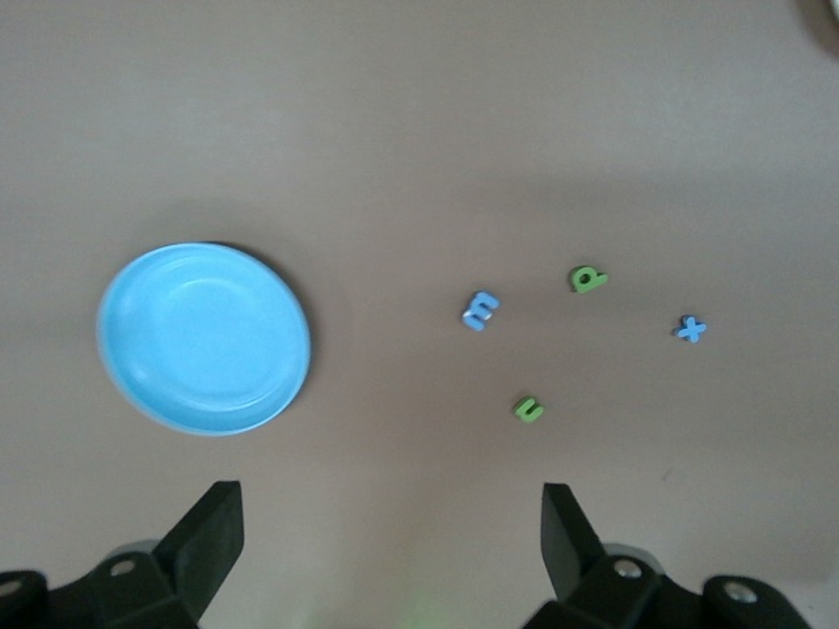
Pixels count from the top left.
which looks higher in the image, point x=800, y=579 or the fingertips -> the fingertips
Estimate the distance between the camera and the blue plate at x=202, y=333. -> roughly 20.0 inches
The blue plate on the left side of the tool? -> yes
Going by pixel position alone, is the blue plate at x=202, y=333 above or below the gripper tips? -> above
